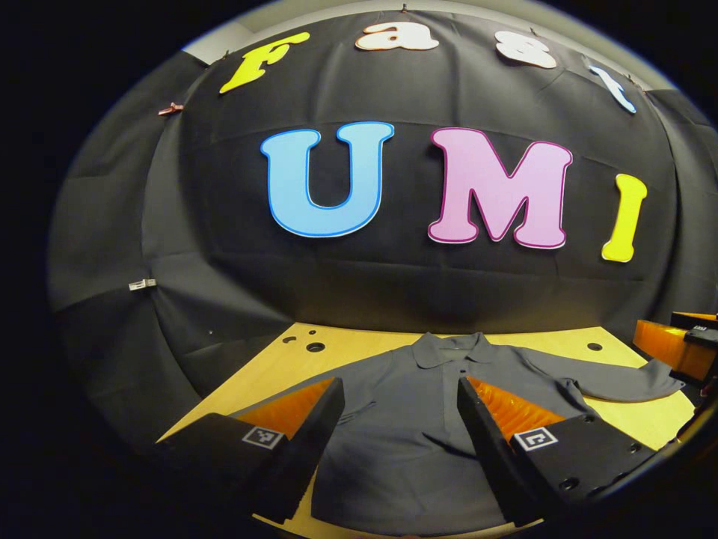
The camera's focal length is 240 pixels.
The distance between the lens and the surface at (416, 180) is 18.9 in.
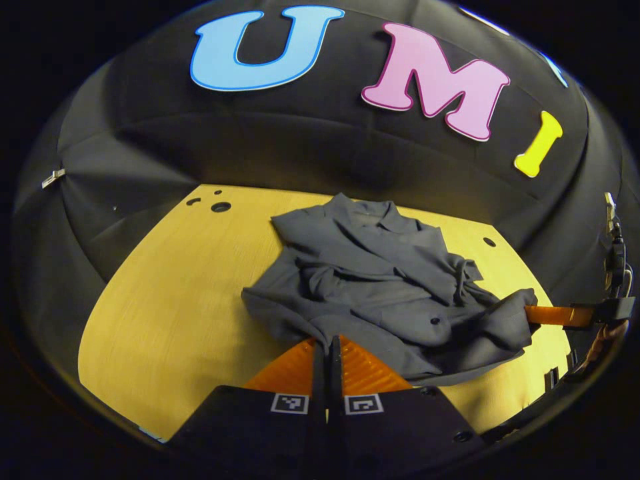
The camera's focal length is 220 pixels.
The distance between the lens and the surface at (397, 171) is 20.1 in.
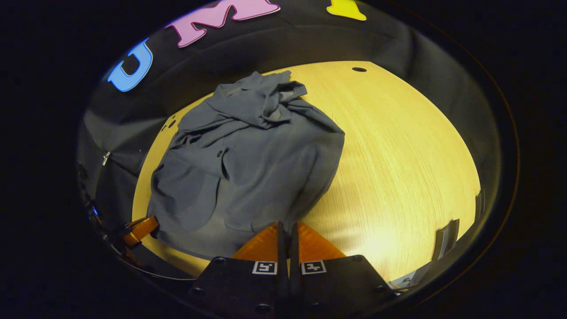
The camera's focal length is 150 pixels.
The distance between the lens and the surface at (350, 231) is 5.6 in.
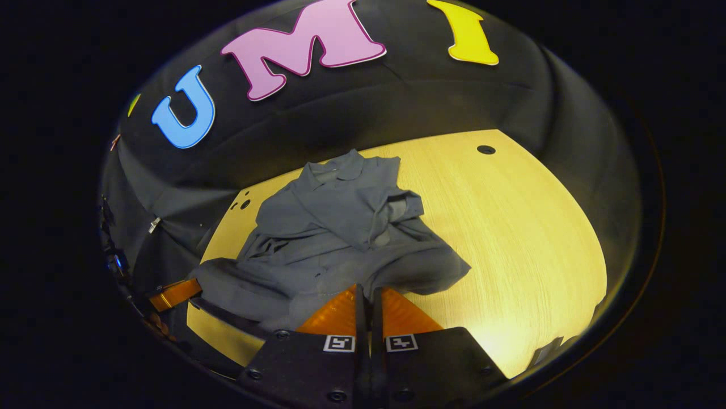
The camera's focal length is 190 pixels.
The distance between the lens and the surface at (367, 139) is 20.3 in.
